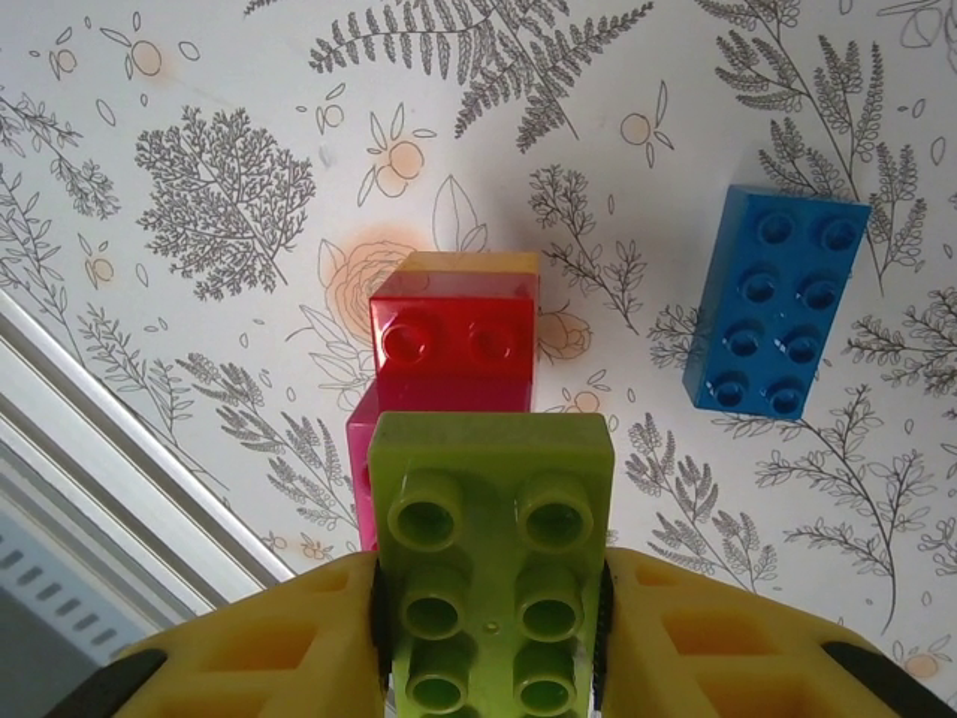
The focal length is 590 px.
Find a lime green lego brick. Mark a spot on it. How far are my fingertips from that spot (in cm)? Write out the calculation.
Where the fingertips would meet: pixel (490, 581), depth ≈ 9.3 cm
Lime green lego brick: pixel (494, 501), depth ≈ 7.7 cm
Forward = object depth - fingertip depth = 7.7 - 9.3 = -1.6 cm
Right of the fingertips ≈ 0.0 cm
Down from the fingertips ≈ -1.7 cm
Straight-line distance = sqrt(forward^2 + right^2 + down^2) = sqrt((-1.6)^2 + 0.0^2 + (-1.7)^2) = 2.3 cm
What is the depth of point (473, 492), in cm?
7.6
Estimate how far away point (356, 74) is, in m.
0.17
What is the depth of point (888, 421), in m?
0.19
